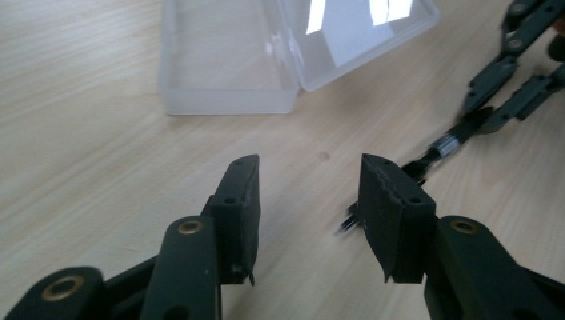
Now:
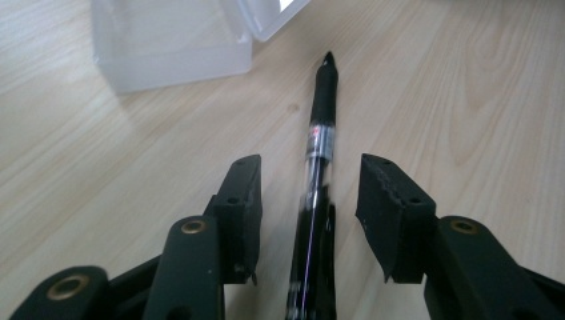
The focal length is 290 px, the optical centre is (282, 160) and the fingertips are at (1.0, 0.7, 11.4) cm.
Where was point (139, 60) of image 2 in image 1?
[192, 90]
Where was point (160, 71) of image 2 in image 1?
[211, 102]
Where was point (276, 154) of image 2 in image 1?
[304, 197]
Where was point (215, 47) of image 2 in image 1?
[264, 91]
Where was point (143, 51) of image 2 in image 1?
[195, 76]
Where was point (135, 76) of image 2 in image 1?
[186, 103]
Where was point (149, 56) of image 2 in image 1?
[205, 89]
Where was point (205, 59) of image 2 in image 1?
[253, 99]
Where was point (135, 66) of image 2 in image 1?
[190, 94]
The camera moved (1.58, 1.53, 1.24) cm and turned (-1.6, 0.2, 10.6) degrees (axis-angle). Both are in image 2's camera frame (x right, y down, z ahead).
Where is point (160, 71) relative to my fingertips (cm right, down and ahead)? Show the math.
Match in image 1: (211, 102)
Lens distortion: small
Corrected for the turn = (211, 102) rotated by (1.6, -0.2, -10.6) degrees = (199, 108)
Shift in x = 199 - 160 = 39 px
Pixels from centre = 199 - 282 = -83 px
Depth = (focal length × move right - pixels from centre × move ahead) / shift = (290 × 1.58 - (-83) × 1.24) / 39 = (458.2 - (-102.92)) / 39 = 561.12 / 39 = 14.4 cm
Right of the camera = (x - centre x) × depth / focal length = (160 - 282) × 14.4 / 290 = -6.1 cm
Down from the camera = (y - centre y) × depth / focal length = (71 - 160) × 14.4 / 290 = -4.4 cm
Offset = (right, down, depth) - fingertips = (-6.1, -4.4, 14.4) - (1.0, 0.7, 11.4) = (-7.1, -5.1, 3.0) cm
Between the fingers? no
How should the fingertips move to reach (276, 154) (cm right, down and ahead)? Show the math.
Match in image 1: (304, 197)
Lens distortion: small
Corrected for the turn = (304, 197) rotated by (1.6, -0.2, -10.6) degrees = (309, 184)
Shift in x = 309 - 276 = 33 px
Pixels from centre = 309 - 282 = 27 px
Depth = (focal length × move right - pixels from centre × move ahead) / shift = (290 × 1.58 - 27 × 1.24) / 33 = (458.2 - 33.48) / 33 = 424.72 / 33 = 12.9 cm
Right of the camera = (x - centre x) × depth / focal length = (276 - 282) × 12.9 / 290 = -0.3 cm
Down from the camera = (y - centre y) × depth / focal length = (154 - 160) × 12.9 / 290 = -0.3 cm
Offset = (right, down, depth) - fingertips = (-0.3, -0.3, 12.9) - (1.0, 0.7, 11.4) = (-1.3, -1.0, 1.5) cm
Between the fingers? no
